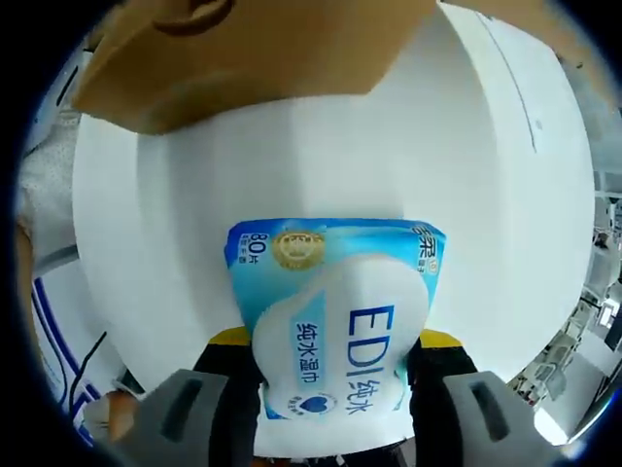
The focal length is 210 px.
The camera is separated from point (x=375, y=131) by 5 in.
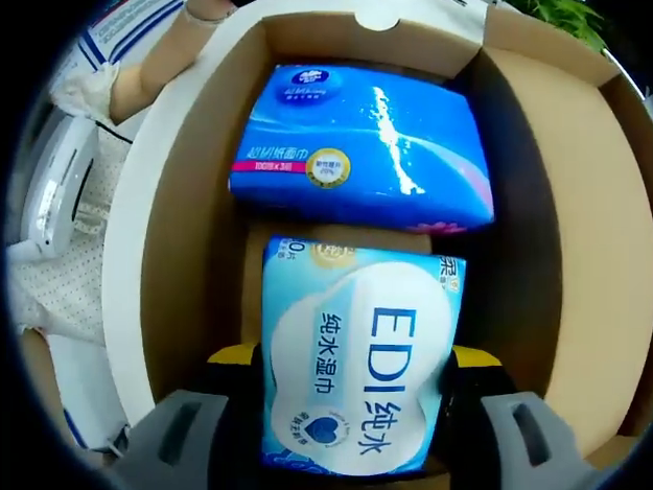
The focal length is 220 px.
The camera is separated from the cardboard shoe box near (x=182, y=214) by 3 in.
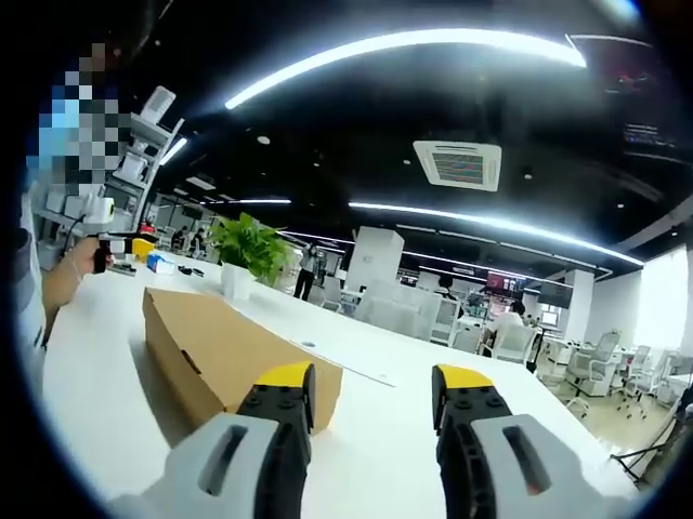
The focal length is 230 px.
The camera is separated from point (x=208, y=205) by 189 in.
